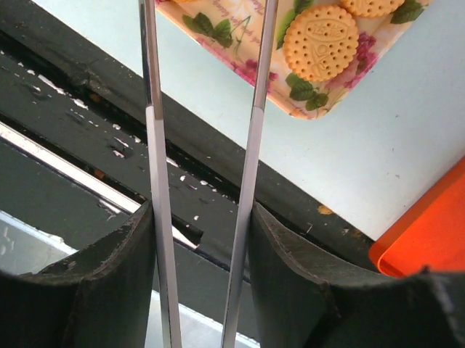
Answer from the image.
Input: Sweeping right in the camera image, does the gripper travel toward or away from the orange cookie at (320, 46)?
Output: Toward.
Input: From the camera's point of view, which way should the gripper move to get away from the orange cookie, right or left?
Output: Left.
